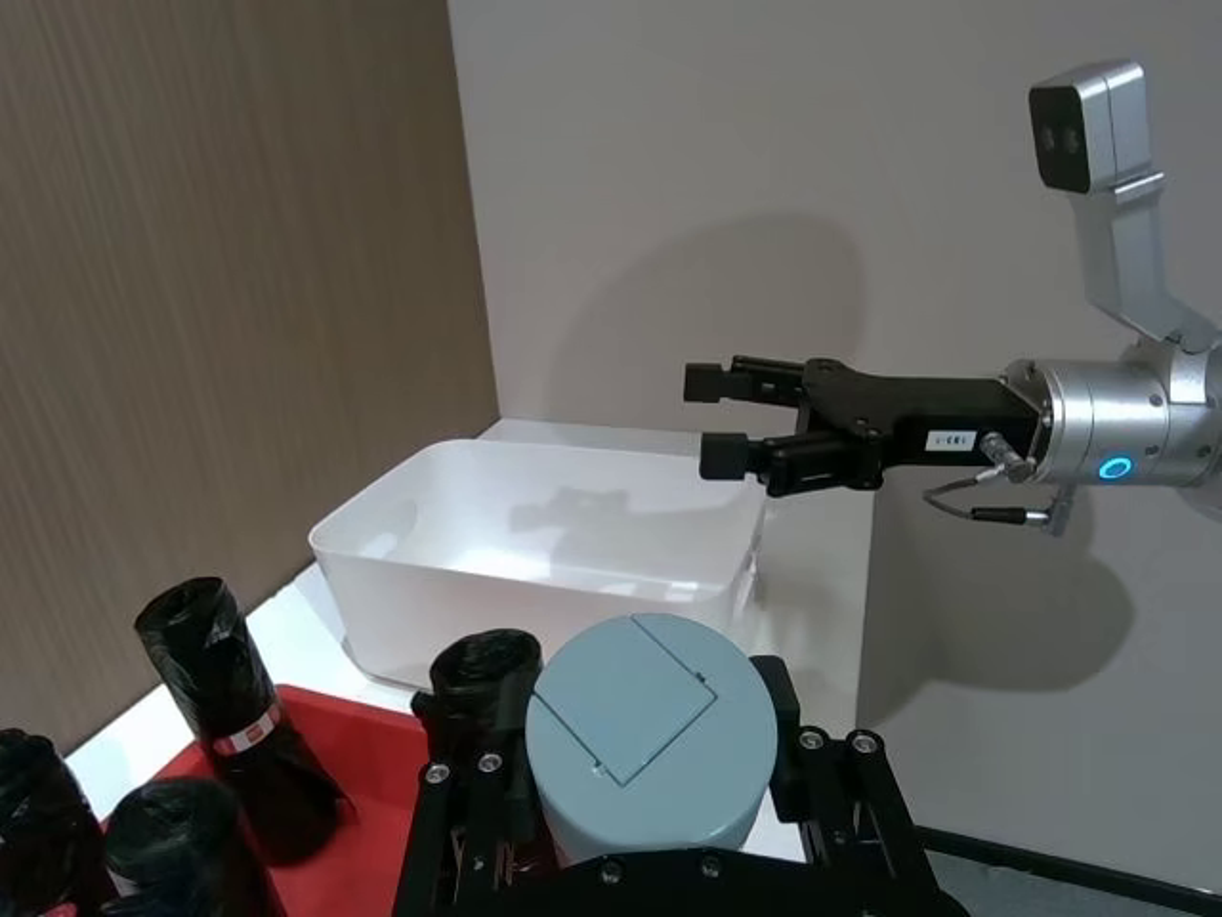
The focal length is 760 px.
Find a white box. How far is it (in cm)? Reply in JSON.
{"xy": [482, 535], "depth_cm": 68.2}
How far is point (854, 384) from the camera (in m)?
0.341
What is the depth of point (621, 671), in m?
0.161
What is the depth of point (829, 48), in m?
0.730
